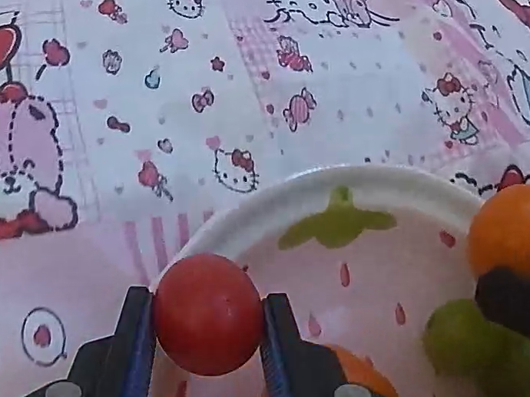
If this image were projected onto a see-through screen, is the pink Hello Kitty cloth at (126, 39) on the right or left for viewers on the projector's side?
Left
Sharing only one half of the picture, left or right, which half would mostly show the white plate at (395, 193)?
Right
Suppose the robot wants the pink Hello Kitty cloth at (126, 39) dead centre in its view. Should it rotate the camera right or left?
Left
Where, right or left, would the white plate at (395, 193) be in a left-right mirrored copy of the picture?
Left
